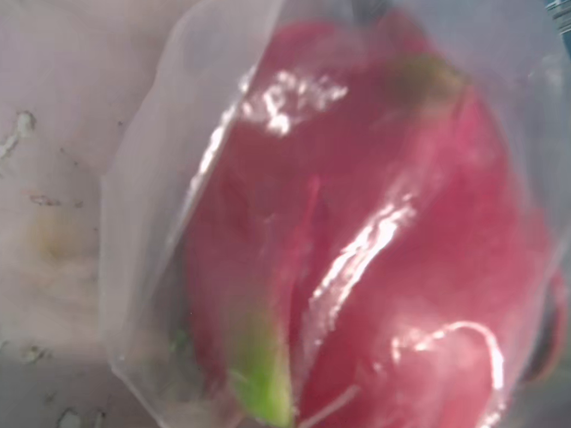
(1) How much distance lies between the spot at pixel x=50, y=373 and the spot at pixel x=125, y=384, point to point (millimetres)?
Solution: The distance is about 19 mm.
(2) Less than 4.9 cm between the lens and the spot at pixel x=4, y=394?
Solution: No.
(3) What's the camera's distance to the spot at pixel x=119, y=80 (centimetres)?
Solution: Approximately 10.9 cm.
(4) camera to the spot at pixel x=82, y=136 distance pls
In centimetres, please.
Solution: Roughly 9.7 cm.
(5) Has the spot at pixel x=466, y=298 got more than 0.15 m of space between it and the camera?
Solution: No.
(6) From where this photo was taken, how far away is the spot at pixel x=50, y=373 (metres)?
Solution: It's 0.079 m away.
